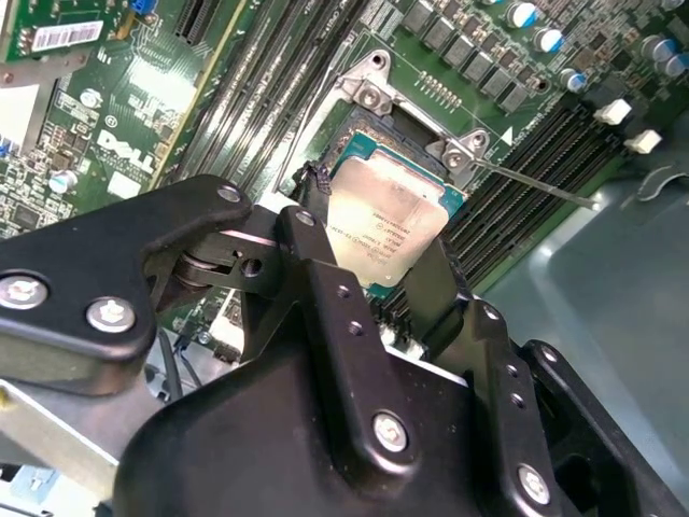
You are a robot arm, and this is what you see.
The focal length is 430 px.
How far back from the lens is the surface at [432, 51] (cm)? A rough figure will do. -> It's roughly 17cm from the lens.
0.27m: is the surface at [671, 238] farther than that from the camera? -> no
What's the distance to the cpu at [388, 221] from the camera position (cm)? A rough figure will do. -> Close to 15cm.
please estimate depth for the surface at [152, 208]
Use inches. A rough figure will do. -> The surface at [152, 208] sits about 3in away.
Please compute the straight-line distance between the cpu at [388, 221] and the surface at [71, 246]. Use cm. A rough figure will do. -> 10cm
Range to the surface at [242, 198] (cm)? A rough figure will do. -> That's 11cm.
